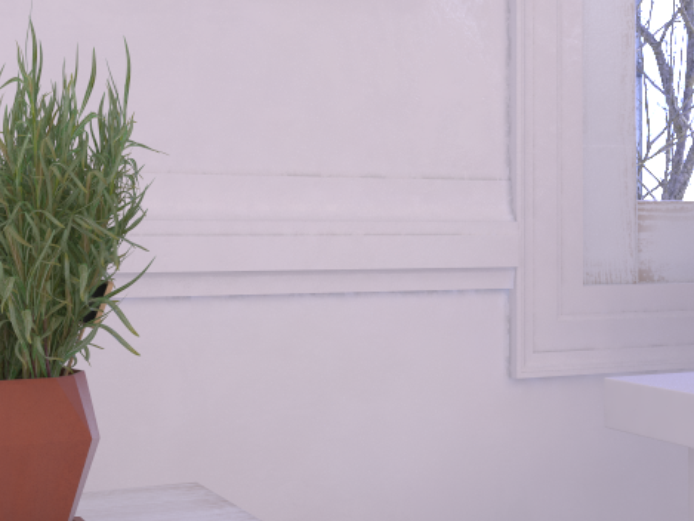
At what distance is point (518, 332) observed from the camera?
1.58 meters

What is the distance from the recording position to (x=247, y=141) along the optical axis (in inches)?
57.3

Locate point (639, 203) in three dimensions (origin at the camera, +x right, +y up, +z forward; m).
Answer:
(0.39, 0.07, 1.71)

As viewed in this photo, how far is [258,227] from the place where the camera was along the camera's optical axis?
1441mm

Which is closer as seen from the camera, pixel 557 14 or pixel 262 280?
pixel 262 280

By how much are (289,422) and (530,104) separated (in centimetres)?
48

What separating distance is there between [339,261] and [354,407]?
0.56 ft

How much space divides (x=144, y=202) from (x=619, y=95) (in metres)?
0.65

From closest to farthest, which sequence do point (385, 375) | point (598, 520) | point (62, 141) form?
point (62, 141) → point (385, 375) → point (598, 520)

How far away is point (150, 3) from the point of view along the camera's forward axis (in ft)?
4.62

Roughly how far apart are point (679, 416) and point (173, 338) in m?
0.54

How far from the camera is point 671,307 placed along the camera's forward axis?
1685 mm

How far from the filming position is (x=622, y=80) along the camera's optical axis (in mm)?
1692

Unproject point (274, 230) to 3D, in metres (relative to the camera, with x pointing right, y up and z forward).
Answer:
(-0.08, 0.03, 1.45)

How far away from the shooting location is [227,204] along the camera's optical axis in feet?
4.73

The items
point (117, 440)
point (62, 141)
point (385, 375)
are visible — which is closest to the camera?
point (62, 141)

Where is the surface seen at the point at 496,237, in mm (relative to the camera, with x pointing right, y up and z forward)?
(178, 27, 1555)

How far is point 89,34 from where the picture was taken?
54.6 inches

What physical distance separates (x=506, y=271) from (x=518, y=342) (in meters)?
0.09

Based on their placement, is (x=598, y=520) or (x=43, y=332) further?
(x=598, y=520)

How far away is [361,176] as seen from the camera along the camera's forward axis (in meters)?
1.51

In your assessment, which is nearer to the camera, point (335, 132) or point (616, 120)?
point (335, 132)

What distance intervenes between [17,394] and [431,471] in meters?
0.77
